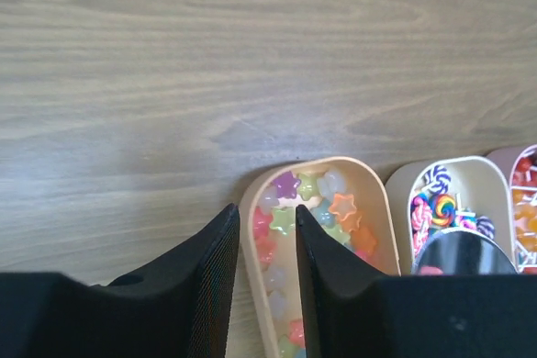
the bowl located at x=271, y=255 forward separation from fingertips along the gripper's axis: 38 mm
